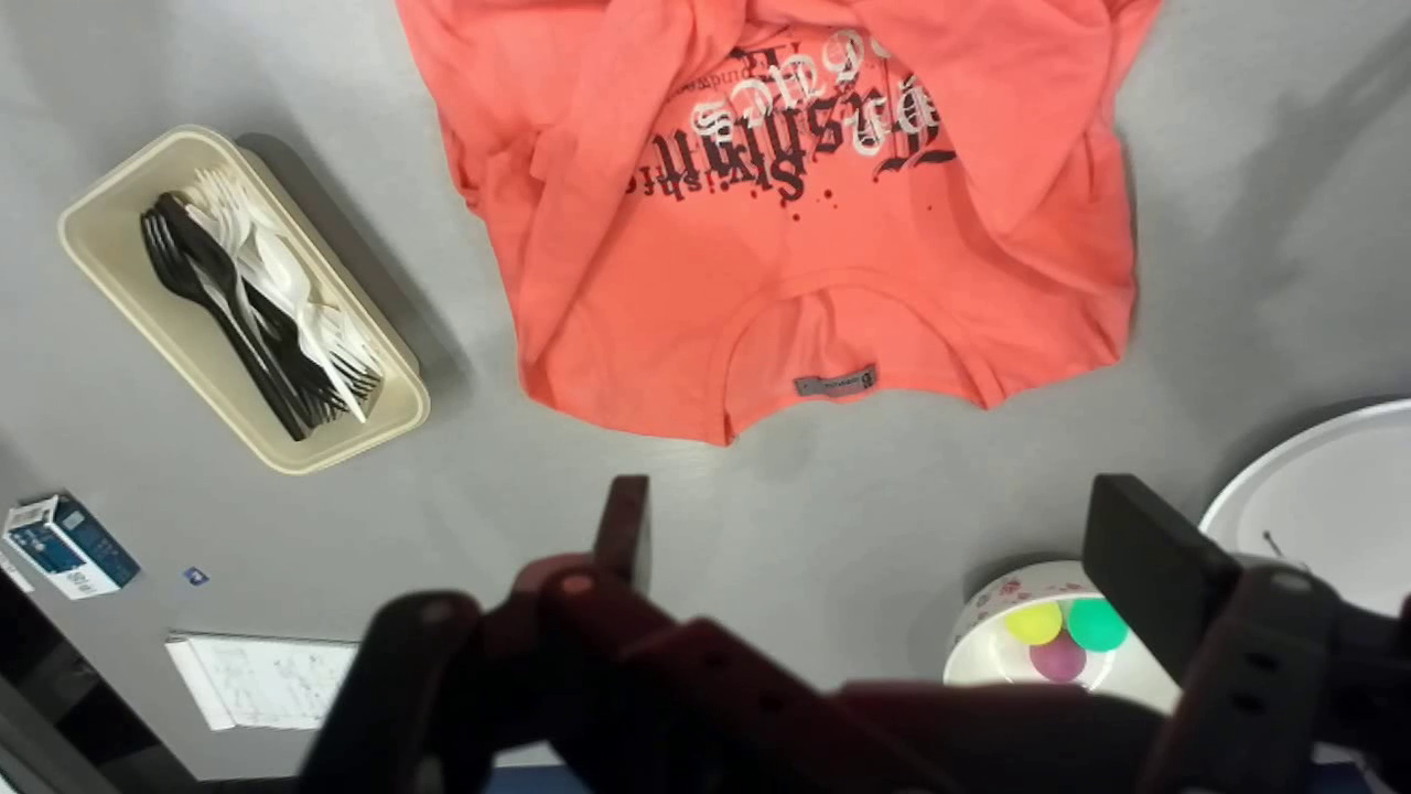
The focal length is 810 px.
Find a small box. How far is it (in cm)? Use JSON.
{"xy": [56, 533], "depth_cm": 68.8}
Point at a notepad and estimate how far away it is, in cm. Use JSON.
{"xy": [261, 679], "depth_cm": 80.8}
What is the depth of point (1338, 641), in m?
0.107
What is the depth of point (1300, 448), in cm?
51.6
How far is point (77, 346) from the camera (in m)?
0.610
